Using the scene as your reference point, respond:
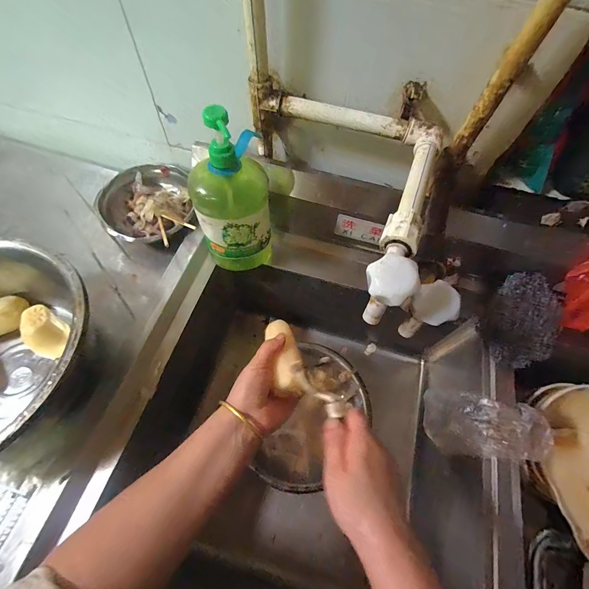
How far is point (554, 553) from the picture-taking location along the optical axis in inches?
19.75

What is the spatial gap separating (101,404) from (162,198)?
0.408 metres

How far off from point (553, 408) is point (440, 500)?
32.3 centimetres

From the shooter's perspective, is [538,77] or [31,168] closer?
[538,77]

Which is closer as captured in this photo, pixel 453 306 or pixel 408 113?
pixel 453 306

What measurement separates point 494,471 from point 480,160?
468 millimetres

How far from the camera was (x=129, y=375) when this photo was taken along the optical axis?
458 mm

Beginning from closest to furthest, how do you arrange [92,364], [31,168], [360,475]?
[360,475]
[92,364]
[31,168]

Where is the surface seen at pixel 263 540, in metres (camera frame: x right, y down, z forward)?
(-0.058, 0.465, 0.562)

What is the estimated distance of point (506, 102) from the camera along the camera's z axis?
1.314 ft

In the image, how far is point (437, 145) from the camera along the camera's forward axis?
0.395 meters

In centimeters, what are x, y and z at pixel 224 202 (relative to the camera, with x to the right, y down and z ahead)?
(-11.0, -14.4, 46.7)

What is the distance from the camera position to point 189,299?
0.533 meters

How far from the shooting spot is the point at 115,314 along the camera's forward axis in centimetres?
52.4

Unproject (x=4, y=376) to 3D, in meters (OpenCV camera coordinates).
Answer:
(-0.468, 0.133, 0.480)

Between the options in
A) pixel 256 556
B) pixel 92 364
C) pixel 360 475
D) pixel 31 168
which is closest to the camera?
pixel 360 475

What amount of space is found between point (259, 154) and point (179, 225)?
20.3 cm

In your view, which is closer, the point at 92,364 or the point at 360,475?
the point at 360,475

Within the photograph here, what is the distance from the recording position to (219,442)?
0.316 m

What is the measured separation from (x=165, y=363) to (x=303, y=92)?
48.0 cm

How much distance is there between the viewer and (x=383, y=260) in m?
0.256

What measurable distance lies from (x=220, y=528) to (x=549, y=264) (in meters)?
0.769

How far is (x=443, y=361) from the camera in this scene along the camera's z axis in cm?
65.1
